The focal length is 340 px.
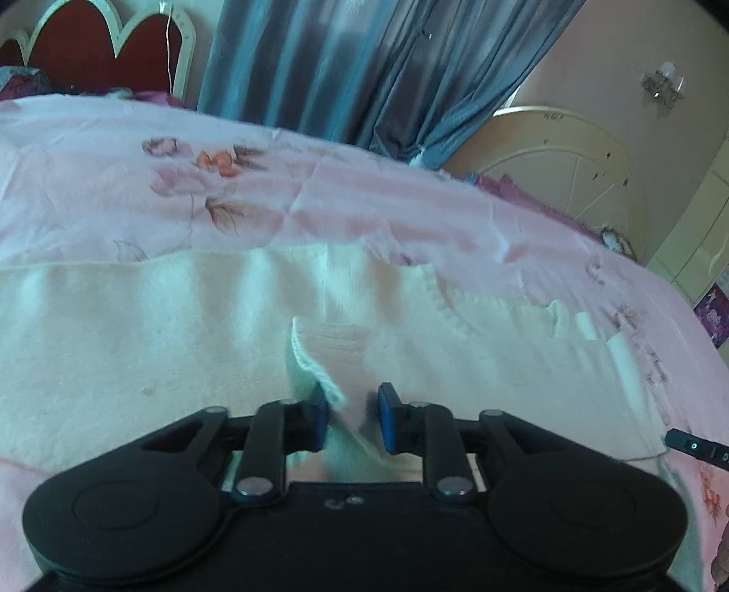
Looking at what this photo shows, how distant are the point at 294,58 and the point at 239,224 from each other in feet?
4.149

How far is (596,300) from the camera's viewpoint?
390mm

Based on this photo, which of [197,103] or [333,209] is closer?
[333,209]

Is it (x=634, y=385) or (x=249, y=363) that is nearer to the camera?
(x=249, y=363)

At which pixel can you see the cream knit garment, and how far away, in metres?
(192, 346), 0.147 metres

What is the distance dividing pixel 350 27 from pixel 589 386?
4.648 feet

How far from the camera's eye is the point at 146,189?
20.7 centimetres

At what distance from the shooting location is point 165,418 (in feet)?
0.391

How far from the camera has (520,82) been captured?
1128 mm

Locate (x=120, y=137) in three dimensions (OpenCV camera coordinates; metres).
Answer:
(-0.230, -0.167, 0.237)

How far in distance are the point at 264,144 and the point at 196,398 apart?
289 millimetres

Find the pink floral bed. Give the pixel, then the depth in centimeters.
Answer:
(137,191), 20.2 centimeters

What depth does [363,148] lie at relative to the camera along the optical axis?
1.350 metres

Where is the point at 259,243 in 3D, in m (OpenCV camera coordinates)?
(-0.065, -0.044, 0.216)

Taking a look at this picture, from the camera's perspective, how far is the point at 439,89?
120.5 centimetres

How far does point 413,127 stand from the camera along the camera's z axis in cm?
133.7

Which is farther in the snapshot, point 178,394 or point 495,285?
point 495,285

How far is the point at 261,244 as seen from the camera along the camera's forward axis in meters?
0.217

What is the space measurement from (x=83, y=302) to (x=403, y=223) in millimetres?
265
